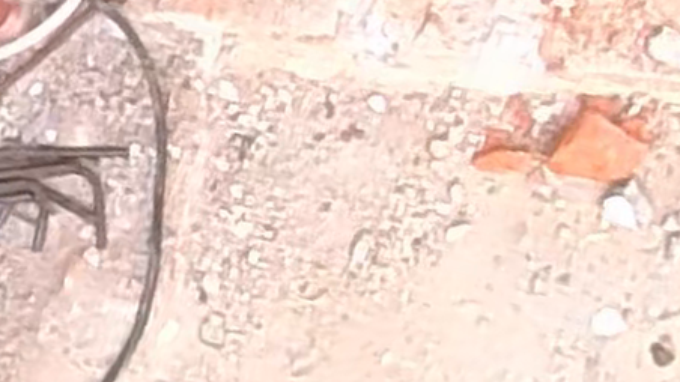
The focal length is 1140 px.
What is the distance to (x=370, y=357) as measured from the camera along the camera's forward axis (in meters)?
0.869

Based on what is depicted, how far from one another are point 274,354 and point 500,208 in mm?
211

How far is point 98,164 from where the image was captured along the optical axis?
0.883 m

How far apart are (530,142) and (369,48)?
14.9 centimetres

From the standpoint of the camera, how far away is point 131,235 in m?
0.879

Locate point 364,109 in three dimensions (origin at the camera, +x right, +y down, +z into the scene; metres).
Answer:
(0.020, -0.067, 0.938)

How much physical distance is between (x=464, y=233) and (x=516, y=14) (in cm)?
17.5

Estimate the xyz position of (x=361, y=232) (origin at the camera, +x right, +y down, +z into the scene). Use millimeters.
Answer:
(17, 32, 899)

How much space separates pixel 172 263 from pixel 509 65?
302 millimetres

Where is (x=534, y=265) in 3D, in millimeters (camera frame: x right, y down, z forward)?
(150, 57, 894)

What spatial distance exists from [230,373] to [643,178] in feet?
1.181

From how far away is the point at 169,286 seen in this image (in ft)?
2.853

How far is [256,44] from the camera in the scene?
35.51 inches

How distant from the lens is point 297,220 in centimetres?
90.1

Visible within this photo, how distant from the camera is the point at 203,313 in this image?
872mm

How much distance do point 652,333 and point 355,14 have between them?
13.05 inches

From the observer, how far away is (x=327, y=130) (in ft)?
3.043

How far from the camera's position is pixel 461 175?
91.3 cm
